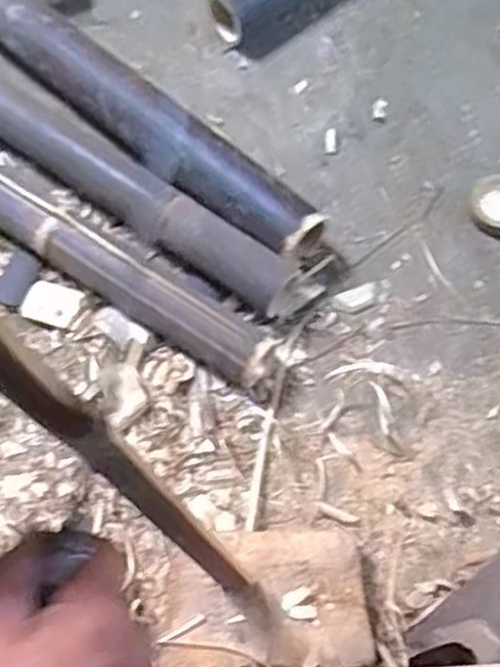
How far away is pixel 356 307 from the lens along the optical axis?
2.467ft

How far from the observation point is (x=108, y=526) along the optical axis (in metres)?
0.647

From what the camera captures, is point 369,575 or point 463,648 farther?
point 369,575

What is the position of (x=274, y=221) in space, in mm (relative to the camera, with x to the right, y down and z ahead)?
(23, -105, 725)

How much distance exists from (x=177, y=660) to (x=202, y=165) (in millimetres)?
462

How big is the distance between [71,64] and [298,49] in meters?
0.259

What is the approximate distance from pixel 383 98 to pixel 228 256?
0.294 meters

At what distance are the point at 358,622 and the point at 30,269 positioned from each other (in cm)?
47.0

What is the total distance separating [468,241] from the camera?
2.608ft

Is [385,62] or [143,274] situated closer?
[143,274]

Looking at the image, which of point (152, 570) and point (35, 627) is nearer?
point (35, 627)

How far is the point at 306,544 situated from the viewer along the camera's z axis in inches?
23.86

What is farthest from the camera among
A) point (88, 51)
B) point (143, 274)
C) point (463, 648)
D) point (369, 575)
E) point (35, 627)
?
point (88, 51)

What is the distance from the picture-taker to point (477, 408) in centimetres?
71.2

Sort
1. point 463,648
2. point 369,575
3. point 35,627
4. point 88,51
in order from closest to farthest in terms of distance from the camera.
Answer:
1. point 35,627
2. point 463,648
3. point 369,575
4. point 88,51

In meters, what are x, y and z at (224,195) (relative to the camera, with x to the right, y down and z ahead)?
(-0.025, -0.131, 0.738)

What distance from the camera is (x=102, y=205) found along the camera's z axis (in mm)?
790

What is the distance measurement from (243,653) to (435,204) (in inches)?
19.89

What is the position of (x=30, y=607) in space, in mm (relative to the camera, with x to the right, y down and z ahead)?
(-91, 113, 295)

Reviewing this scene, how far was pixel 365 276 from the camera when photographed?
77.2 centimetres

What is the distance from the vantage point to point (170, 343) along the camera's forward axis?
2.369 ft

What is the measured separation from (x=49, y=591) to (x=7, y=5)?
74.7 centimetres

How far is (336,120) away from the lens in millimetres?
854
